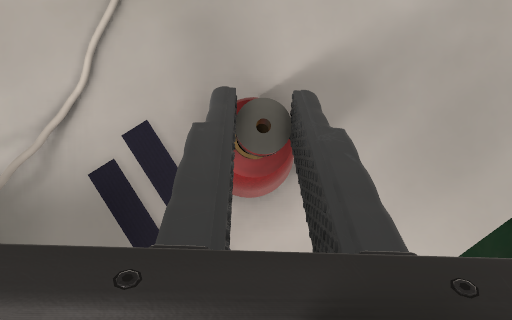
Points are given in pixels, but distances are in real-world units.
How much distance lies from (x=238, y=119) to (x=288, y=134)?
0.025m

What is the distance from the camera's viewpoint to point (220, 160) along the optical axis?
0.135 m

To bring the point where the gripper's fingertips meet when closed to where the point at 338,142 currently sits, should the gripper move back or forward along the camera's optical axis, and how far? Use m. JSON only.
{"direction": "back", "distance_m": 0.057}

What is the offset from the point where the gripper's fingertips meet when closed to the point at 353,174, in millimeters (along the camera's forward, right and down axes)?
(-77, 26, 28)

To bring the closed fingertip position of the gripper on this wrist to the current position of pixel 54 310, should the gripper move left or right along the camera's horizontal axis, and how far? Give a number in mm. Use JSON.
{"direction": "left", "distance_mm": 35}

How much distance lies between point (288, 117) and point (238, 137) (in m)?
0.026

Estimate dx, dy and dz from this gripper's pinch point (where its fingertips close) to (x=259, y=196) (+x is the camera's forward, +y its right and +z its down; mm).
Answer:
(133, -1, 53)

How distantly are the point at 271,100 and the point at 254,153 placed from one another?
27mm

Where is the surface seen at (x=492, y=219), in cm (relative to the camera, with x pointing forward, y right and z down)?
(36.1, 20.3, 5.1)

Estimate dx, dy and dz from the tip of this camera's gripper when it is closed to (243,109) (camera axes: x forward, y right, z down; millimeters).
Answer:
(-7, -9, 0)

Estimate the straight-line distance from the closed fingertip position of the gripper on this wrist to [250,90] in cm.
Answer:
15.8

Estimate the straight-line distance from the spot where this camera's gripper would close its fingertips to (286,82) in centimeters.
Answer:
16.3

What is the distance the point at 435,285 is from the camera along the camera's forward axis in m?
0.074

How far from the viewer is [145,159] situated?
35.1cm

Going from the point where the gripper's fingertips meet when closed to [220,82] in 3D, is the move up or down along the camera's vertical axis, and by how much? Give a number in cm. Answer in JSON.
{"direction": "up", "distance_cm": 4.2}

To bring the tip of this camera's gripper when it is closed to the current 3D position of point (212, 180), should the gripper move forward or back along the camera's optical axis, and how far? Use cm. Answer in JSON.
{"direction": "back", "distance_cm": 8.5}

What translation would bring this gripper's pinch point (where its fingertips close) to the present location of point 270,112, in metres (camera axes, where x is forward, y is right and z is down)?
(-0.007, 0.003, 0.001)

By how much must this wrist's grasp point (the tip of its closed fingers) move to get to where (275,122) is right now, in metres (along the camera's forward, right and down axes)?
(-0.007, 0.006, 0.006)

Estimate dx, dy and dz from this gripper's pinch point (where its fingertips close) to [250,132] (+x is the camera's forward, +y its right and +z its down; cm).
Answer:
(-0.8, -0.6, 1.1)

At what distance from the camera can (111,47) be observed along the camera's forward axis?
358 mm
